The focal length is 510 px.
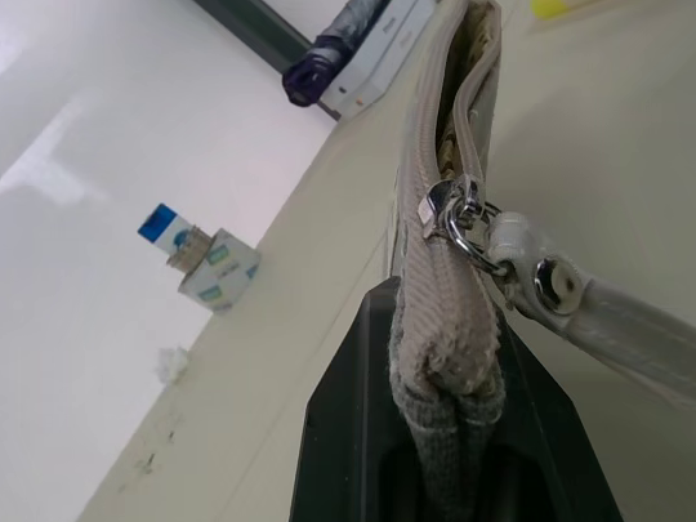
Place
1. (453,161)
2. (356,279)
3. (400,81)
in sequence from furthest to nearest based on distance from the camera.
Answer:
(400,81) → (356,279) → (453,161)

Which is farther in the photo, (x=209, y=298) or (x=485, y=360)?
(x=209, y=298)

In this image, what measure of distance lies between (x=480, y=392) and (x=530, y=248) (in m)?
0.02

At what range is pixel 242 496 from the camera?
281 millimetres

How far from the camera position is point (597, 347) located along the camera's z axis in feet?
0.24

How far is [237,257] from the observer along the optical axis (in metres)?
0.59

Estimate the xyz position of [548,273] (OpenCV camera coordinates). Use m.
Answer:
(0.028, 0.002, 0.070)

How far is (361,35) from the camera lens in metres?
0.63

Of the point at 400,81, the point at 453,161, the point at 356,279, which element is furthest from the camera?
the point at 400,81

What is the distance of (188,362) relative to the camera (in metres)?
0.61

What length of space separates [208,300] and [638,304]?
563 millimetres

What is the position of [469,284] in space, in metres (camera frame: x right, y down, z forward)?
(0.016, 0.003, 0.066)

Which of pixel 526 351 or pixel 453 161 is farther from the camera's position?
pixel 453 161

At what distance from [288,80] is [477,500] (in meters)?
0.60

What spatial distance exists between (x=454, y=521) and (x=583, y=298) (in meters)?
0.04

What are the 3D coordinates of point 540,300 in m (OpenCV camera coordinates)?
(0.027, 0.006, 0.070)

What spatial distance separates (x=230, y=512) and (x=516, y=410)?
262mm

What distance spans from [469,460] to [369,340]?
20 mm

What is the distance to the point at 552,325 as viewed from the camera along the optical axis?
0.07m

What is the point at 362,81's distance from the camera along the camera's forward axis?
0.59m

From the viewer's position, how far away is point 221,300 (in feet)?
1.95

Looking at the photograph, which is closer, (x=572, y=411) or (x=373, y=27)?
(x=572, y=411)

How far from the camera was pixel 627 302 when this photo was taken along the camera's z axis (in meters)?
0.07
